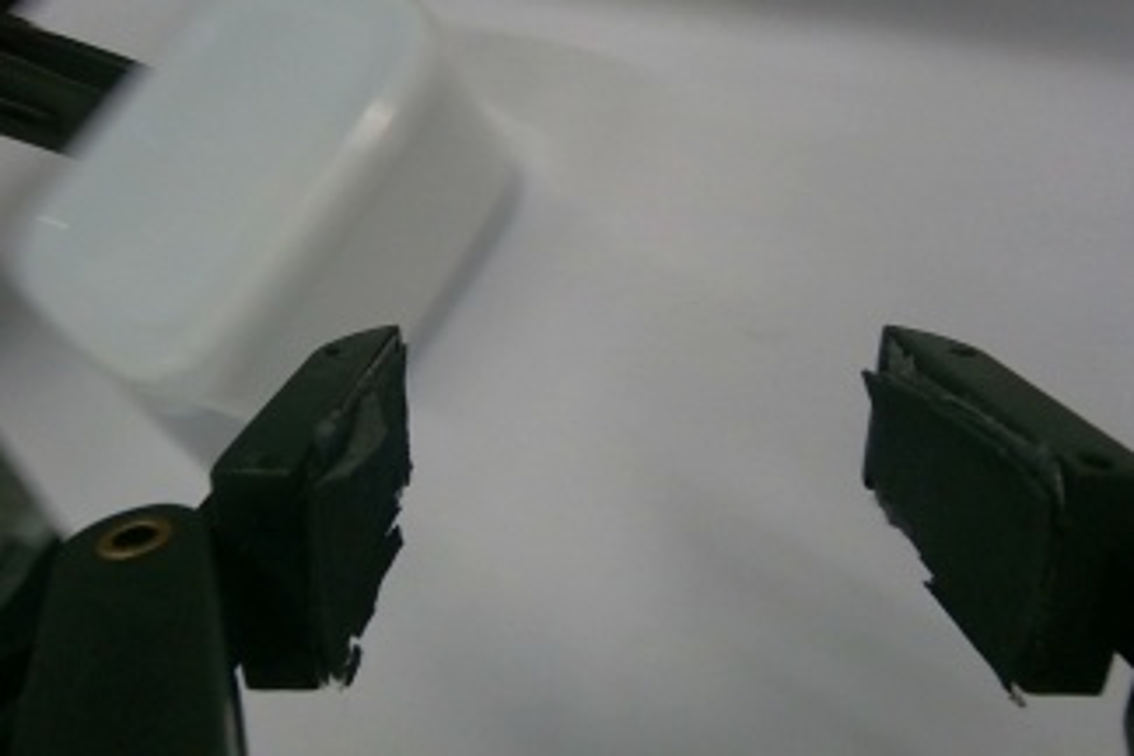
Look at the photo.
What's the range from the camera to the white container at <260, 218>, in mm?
I'd estimate 193 mm.
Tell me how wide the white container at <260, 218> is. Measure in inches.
About 4.9 in across.
